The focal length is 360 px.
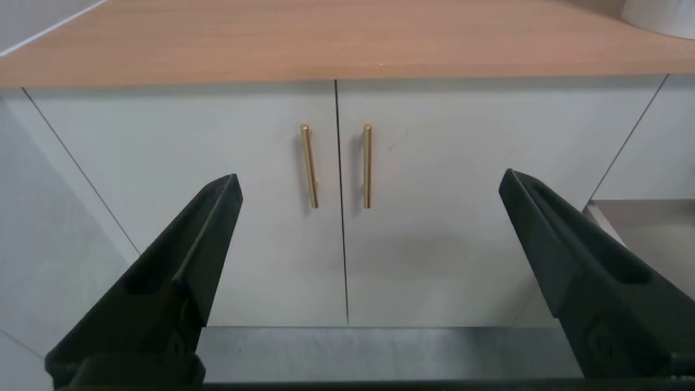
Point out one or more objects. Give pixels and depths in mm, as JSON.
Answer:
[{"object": "white cabinet doors", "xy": [348, 217], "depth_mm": 528}]

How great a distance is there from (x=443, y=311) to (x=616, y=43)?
1.761 feet

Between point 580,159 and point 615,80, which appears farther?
point 580,159

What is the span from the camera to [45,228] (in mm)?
481

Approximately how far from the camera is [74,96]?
40.2 centimetres

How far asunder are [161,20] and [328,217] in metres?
0.332

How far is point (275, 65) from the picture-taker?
1.186 ft

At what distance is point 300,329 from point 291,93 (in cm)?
65.7

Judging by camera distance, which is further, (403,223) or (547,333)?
(547,333)

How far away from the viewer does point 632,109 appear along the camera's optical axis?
0.410 meters

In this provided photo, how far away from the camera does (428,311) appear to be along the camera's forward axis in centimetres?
72.6

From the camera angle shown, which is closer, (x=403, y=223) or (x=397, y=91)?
(x=397, y=91)

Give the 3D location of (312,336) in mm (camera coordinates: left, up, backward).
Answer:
(86, -334, -870)

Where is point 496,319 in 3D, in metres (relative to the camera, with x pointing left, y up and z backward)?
(-0.322, -0.259, -0.764)

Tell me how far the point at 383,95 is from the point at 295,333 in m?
0.676

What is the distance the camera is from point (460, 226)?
54.6 cm

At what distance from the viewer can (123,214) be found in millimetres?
534

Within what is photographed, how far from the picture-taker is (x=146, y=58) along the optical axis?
0.375 metres
